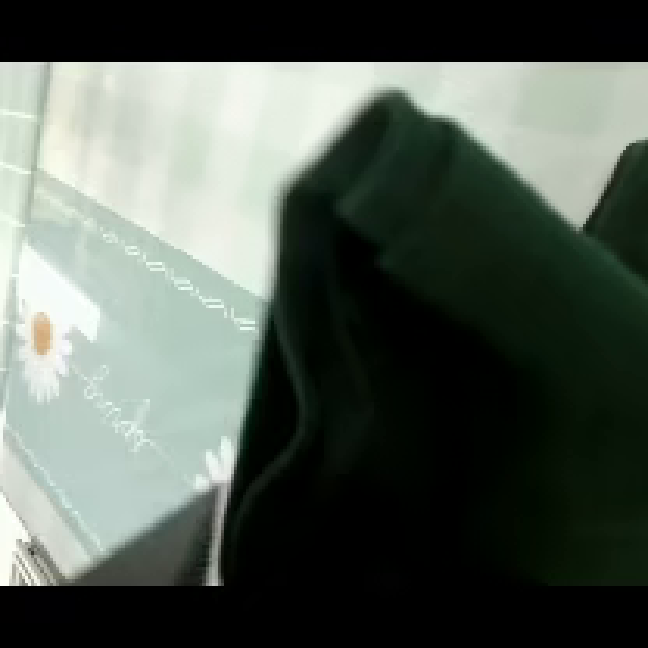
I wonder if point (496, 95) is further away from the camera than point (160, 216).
no

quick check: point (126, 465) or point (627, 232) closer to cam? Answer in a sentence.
Measured from the camera, the closer of point (126, 465) and point (627, 232) is point (627, 232).

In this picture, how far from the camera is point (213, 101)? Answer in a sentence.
The z-distance from the camera to point (213, 101) is 444 mm.

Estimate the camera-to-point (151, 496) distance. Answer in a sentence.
Point (151, 496) appears at a camera distance of 508 mm.

